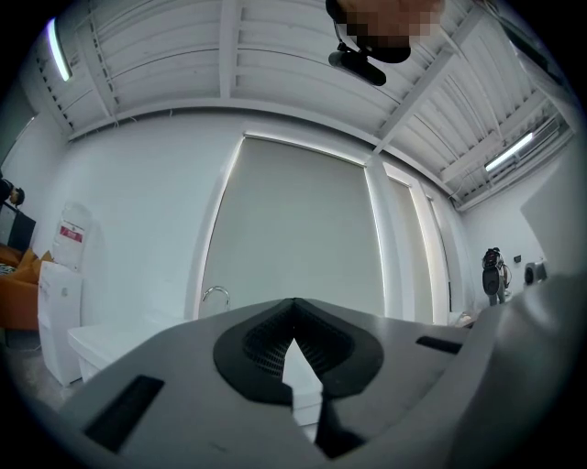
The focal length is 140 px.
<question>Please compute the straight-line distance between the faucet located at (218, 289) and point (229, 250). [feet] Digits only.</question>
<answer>1.2</answer>
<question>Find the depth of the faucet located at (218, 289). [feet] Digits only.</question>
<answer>1.9</answer>
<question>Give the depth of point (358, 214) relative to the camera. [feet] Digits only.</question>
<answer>4.3</answer>
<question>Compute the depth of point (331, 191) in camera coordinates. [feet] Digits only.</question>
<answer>4.3</answer>
